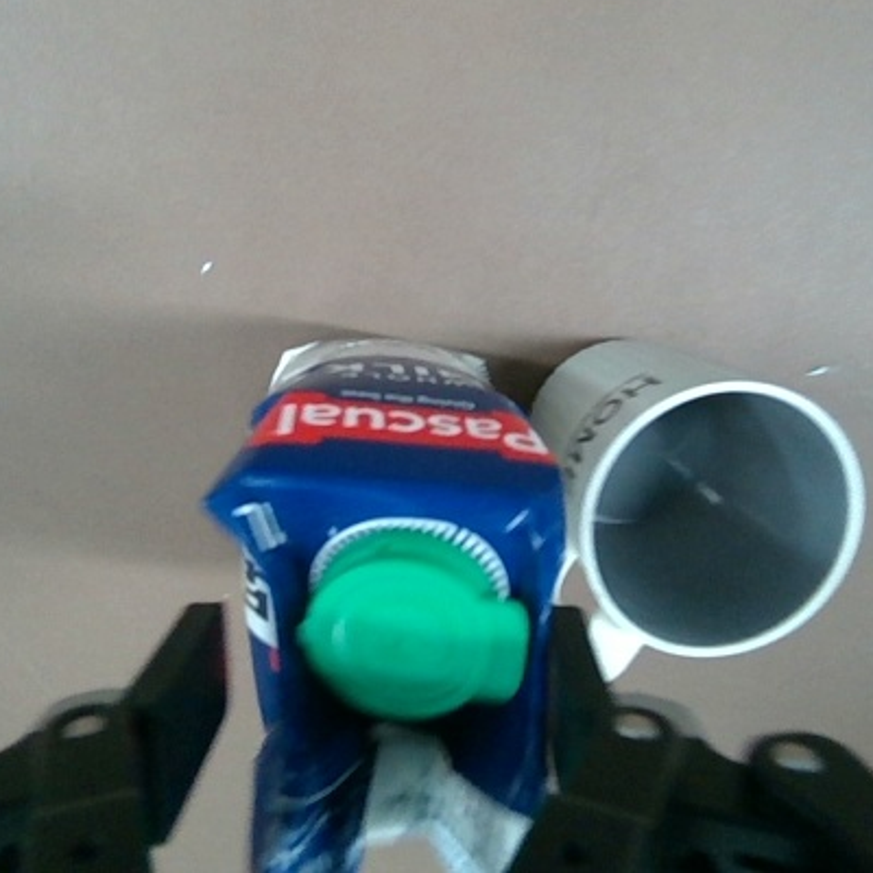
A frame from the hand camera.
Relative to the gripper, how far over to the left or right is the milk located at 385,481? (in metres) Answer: 0.002 m to the right.
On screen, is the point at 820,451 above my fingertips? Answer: Yes.
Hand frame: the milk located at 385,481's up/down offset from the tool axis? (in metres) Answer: Should be 0.044 m up.
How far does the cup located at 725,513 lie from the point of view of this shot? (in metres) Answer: Maybe 0.299 m.
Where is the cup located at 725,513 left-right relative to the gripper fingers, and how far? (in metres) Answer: Looks like 0.113 m to the right.
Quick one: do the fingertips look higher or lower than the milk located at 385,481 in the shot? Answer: In the shot, the fingertips appear lower than the milk located at 385,481.
